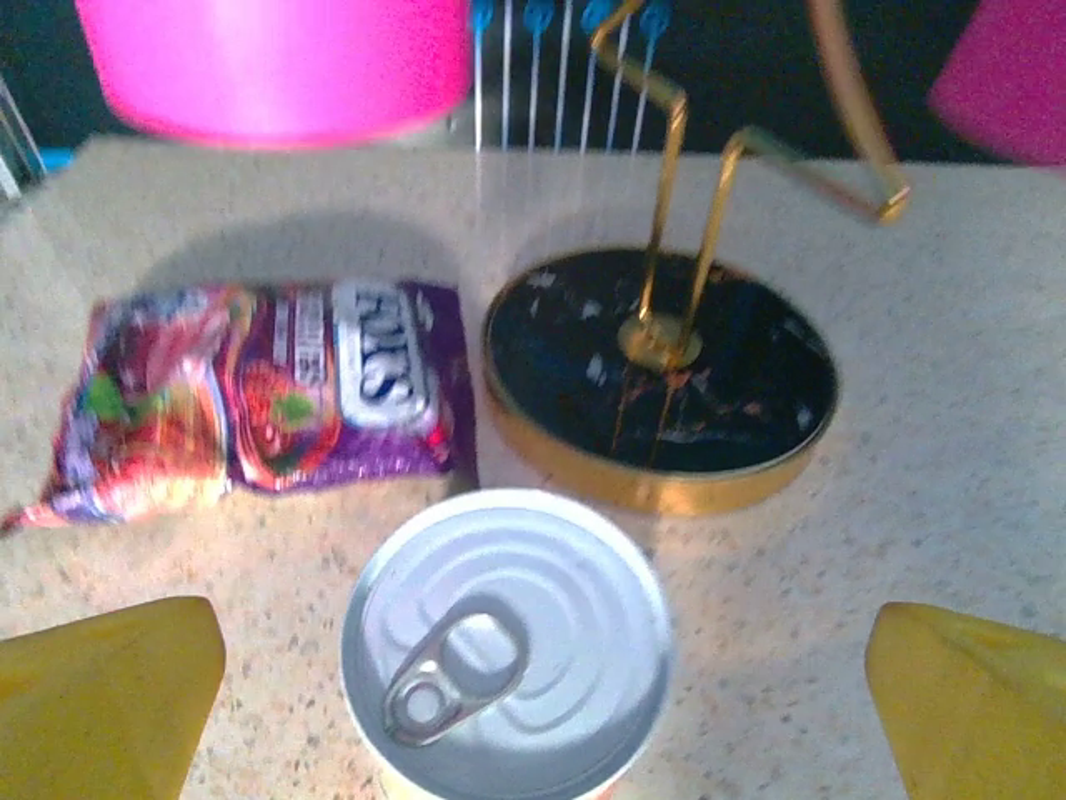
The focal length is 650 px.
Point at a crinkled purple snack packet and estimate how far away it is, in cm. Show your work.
Pixel: (249, 390)
Edge pixels: (60, 414), (465, 368)
Size in pixels = √((465 − 60)² + (414 − 368)²) = 408 px
Actual size ≈ 15.1 cm
Depth = focal length × actual size / size in pixels = 650 × 15.1 / 408 = 24.1 cm
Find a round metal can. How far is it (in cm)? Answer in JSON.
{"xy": [510, 640], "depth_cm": 14.6}
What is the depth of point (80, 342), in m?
0.296
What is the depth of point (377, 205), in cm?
39.5
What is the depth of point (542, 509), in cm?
16.9
